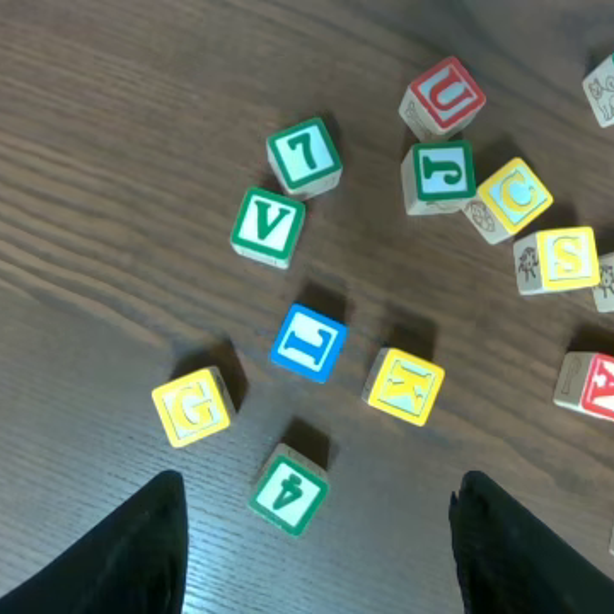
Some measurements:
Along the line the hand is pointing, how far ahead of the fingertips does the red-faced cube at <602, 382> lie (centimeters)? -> 15.8 cm.
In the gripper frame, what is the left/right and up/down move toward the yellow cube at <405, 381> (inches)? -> Right 1.7 in, down 3.1 in.
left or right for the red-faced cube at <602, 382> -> Right.
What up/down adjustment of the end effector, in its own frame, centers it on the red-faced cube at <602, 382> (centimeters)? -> Down 8.2 cm.
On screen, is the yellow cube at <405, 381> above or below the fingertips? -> Above.
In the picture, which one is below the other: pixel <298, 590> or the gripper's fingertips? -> Pixel <298, 590>.
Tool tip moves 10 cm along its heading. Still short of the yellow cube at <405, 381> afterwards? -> Yes.
